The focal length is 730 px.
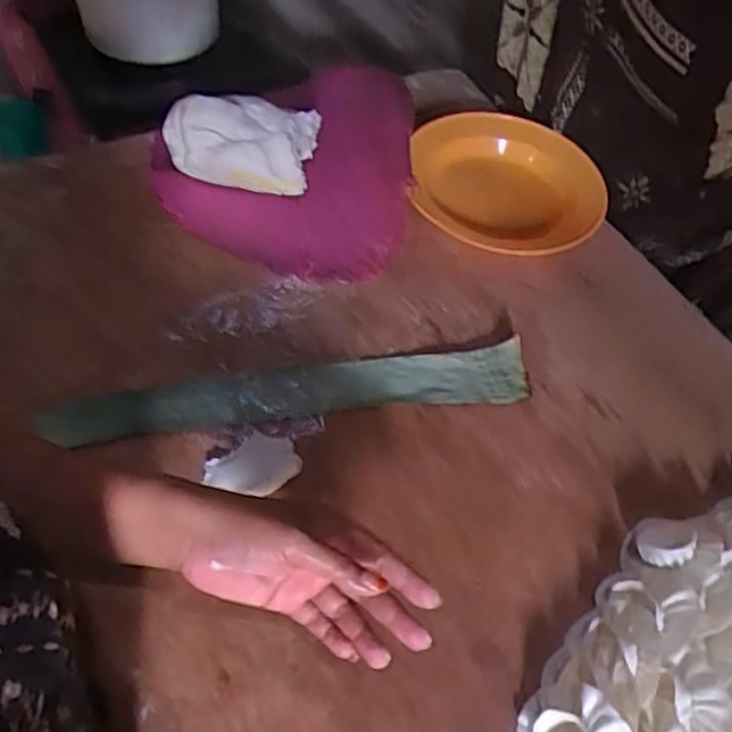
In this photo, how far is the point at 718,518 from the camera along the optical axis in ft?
1.875

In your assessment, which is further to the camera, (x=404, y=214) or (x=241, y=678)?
(x=404, y=214)

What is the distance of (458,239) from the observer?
744mm

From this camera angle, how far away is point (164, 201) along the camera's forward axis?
752mm

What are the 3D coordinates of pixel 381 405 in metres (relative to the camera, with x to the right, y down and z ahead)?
(0.013, 0.034, 0.625)

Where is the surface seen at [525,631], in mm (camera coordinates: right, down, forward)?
(116, 193, 527)

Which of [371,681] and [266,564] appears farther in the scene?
[371,681]

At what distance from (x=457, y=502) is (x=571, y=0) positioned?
0.563 meters

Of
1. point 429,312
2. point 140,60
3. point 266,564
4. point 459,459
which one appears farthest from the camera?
point 140,60

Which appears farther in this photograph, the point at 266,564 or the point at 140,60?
the point at 140,60

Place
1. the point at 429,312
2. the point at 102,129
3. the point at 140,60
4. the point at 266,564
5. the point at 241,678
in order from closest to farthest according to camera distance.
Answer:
the point at 266,564
the point at 241,678
the point at 429,312
the point at 102,129
the point at 140,60

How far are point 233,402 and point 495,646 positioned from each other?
28.3cm

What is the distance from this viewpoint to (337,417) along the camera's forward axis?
60.9cm

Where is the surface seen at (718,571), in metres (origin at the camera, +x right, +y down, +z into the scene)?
(0.257, 0.149, 0.528)

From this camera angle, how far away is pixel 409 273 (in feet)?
2.366

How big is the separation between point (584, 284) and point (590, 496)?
0.755 ft

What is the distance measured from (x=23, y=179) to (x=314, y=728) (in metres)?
0.591

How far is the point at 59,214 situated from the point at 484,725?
59.6cm

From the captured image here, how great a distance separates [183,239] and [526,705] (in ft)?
1.685

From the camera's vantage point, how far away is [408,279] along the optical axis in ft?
2.348

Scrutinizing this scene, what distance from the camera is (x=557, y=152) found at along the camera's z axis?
834 mm

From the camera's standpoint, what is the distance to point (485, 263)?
2.424 ft

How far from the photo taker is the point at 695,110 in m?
0.727
